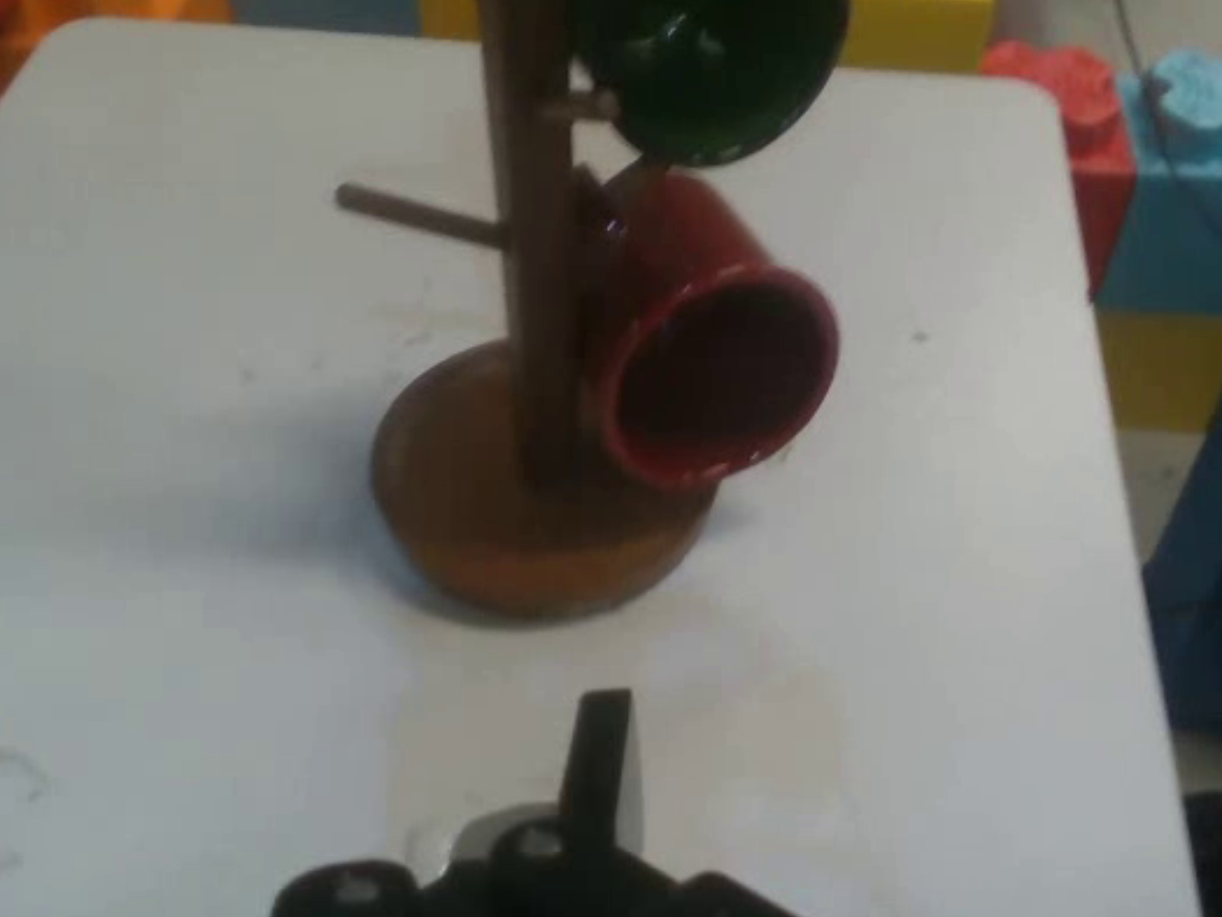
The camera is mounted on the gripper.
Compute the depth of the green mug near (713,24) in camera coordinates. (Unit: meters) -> 0.486m, roughly.
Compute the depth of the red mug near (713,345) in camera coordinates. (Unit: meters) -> 0.582m, roughly.
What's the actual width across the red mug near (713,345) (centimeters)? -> I'd say 9.1cm.
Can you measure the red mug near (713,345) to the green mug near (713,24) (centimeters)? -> Looks like 13.9cm.
